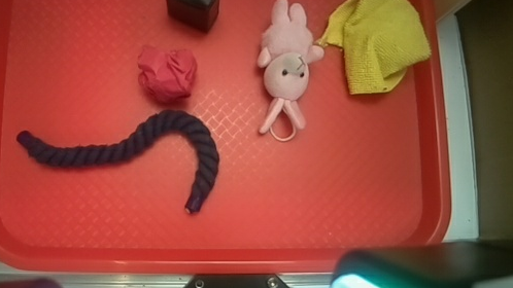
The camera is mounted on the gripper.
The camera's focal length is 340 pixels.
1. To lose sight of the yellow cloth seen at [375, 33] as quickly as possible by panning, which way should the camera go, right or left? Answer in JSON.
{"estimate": "left"}
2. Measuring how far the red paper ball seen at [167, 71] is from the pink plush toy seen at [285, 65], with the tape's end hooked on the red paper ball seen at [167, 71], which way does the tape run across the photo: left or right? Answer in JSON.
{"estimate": "right"}
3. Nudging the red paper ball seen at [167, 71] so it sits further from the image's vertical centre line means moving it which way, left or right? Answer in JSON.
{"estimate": "left"}
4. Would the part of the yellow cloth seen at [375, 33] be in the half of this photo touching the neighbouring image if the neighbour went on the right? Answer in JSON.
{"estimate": "yes"}
